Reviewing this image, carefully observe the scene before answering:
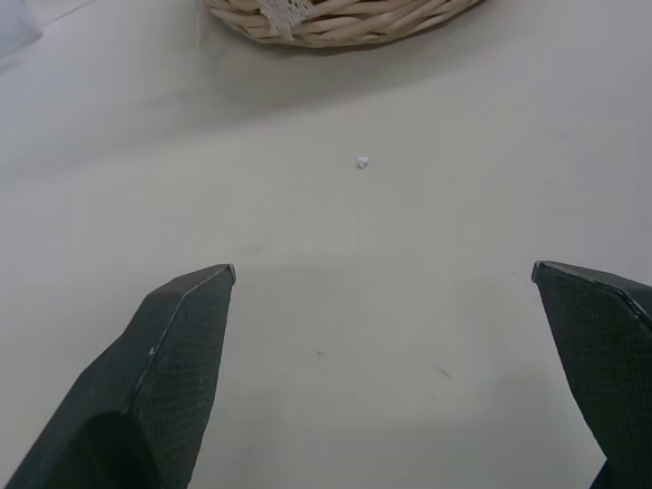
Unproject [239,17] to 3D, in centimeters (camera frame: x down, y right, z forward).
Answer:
(-12.1, -4.6, 23.2)

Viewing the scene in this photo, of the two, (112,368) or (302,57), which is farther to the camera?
(302,57)

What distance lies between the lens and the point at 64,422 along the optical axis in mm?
56

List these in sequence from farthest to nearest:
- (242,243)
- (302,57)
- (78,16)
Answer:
(78,16), (302,57), (242,243)

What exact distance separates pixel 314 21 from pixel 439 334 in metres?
0.165

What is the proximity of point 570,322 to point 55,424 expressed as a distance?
3.51 inches

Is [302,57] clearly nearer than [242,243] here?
No

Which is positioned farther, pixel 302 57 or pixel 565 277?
pixel 302 57

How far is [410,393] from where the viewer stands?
12.4 centimetres

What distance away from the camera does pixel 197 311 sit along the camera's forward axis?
0.079 m

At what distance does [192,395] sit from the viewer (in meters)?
0.073

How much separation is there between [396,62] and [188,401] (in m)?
0.203

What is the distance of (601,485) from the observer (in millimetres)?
81

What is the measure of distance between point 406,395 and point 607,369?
61 mm

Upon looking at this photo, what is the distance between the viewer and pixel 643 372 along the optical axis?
6.5 cm

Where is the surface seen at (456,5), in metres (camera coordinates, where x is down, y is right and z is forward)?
(-0.117, 0.064, 0.212)

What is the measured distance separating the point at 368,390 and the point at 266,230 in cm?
7.6

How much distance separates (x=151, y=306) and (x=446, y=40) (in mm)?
215

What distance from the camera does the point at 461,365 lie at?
0.124m

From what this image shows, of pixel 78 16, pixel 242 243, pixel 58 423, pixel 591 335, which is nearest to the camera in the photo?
pixel 58 423

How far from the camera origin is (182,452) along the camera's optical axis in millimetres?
68

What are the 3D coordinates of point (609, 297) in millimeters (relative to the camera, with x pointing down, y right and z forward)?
(9, 48, 73)

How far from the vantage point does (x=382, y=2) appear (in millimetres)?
200
